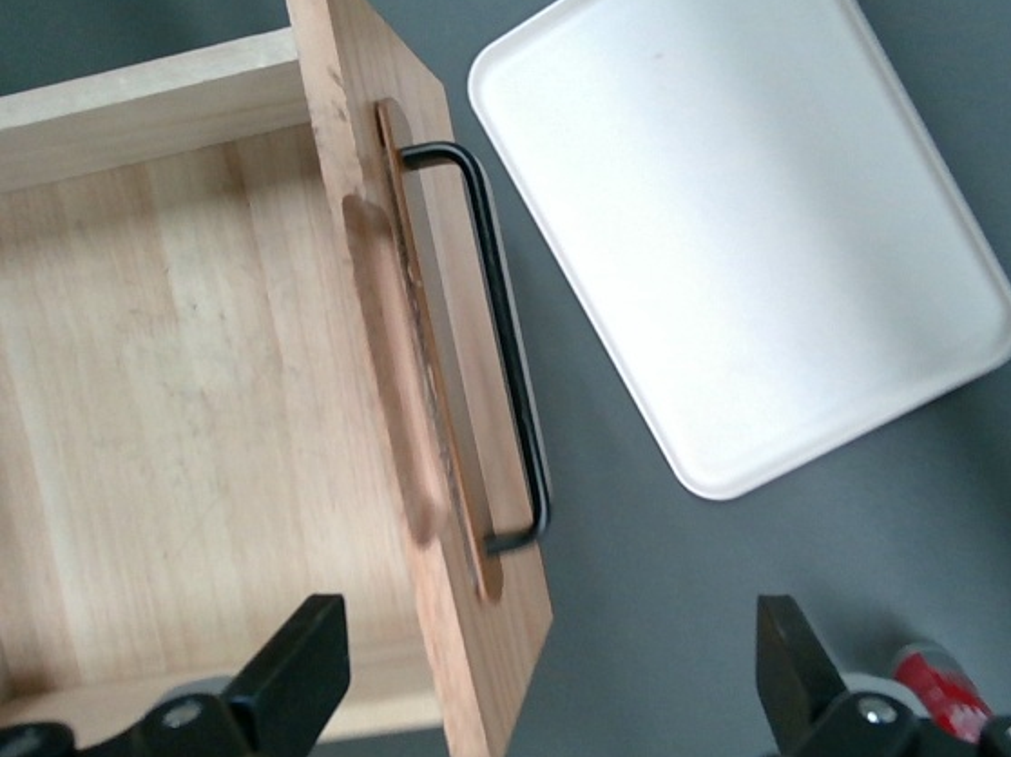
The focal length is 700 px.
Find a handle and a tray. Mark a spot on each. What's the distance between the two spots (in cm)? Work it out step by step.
Handle: at (428, 154), depth: about 27.1 cm
Tray: at (758, 227), depth: about 51.3 cm
Gap across the image: about 18.8 cm
Depth gap = 51.3 - 27.1 = 24.2 cm
Straight-line distance = sqrt(gap across the image^2 + depth gap^2) = sqrt(18.8^2 + 24.2^2) = 30.6 cm
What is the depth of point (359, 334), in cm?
24.0
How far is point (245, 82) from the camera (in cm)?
28.1
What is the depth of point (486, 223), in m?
0.271
